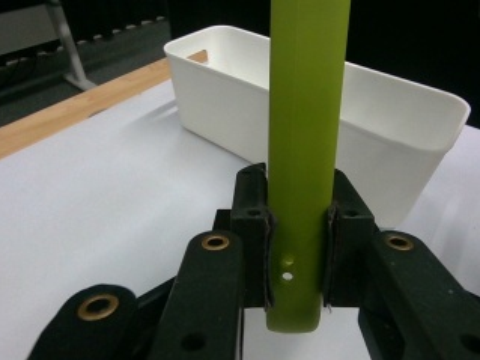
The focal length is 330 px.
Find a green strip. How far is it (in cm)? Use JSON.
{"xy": [309, 21], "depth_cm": 6.7}
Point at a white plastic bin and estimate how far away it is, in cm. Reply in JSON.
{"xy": [404, 118], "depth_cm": 30.0}
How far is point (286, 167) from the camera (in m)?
0.08
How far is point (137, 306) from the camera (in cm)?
6.0
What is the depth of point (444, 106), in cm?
27.3
